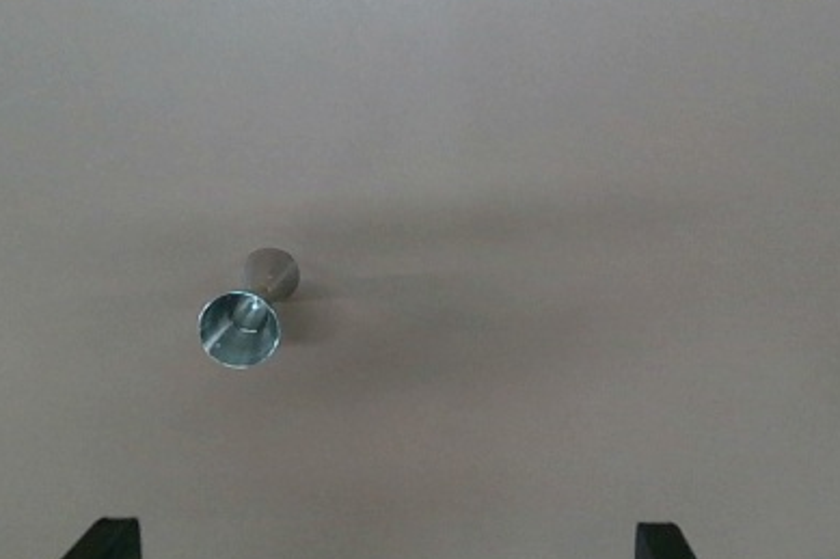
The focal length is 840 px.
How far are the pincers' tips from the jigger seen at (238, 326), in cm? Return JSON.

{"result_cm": 36.2}

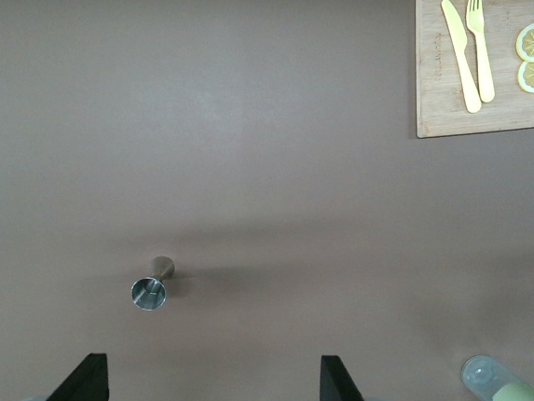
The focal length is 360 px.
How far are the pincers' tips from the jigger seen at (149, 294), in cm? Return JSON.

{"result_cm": 36.7}

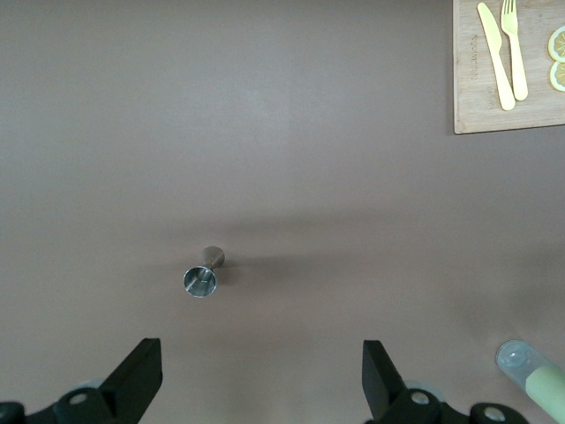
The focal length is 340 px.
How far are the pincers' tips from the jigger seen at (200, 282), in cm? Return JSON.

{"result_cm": 36.7}

